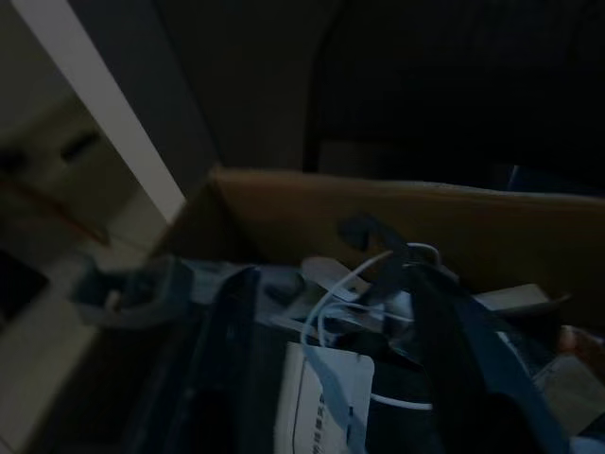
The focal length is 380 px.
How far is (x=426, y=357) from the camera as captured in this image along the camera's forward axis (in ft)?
0.288

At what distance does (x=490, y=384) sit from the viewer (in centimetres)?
6.7

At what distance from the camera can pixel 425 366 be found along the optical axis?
0.295ft

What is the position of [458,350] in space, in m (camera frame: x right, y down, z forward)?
(0.031, 0.026, 0.077)

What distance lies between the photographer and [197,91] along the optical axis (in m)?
0.777

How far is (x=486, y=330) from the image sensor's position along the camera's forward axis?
0.078 meters

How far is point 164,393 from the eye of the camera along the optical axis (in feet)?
0.220

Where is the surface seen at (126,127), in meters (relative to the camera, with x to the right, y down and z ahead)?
(-0.339, -0.183, 0.739)

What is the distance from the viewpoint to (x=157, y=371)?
70 millimetres

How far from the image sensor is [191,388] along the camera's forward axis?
0.227 feet

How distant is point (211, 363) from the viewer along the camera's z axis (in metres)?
0.074

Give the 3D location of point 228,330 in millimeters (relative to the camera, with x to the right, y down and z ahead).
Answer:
(-16, 23, 83)
